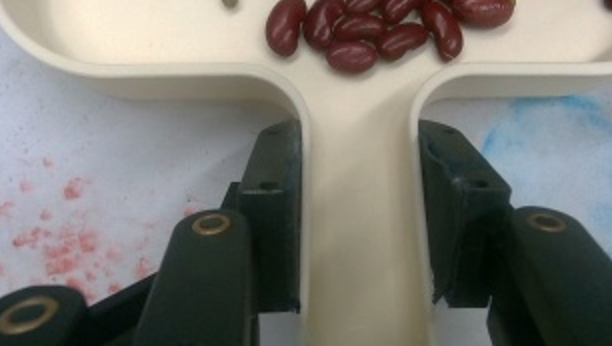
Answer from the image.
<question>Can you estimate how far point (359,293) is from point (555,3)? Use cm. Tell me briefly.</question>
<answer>The straight-line distance between point (555,3) and point (359,293) is 9.3 cm.</answer>
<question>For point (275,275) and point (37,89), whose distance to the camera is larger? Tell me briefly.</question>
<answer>Depth comparison of point (275,275) and point (37,89): the farther is point (37,89).</answer>
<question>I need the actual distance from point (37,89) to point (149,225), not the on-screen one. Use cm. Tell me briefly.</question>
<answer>Point (149,225) lies at a distance from point (37,89) of about 5.1 cm.</answer>
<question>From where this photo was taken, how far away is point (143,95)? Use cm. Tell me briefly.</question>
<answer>The z-distance from the camera to point (143,95) is 10.8 cm.</answer>
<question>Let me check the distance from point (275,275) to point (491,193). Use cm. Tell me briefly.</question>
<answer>The segment joining point (275,275) and point (491,193) has a length of 3.8 cm.</answer>
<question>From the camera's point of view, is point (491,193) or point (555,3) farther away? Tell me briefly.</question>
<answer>Out of point (555,3) and point (491,193), the one further from the camera is point (555,3).</answer>
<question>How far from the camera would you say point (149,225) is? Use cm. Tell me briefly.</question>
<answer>From the lens, point (149,225) is about 11.7 cm away.</answer>
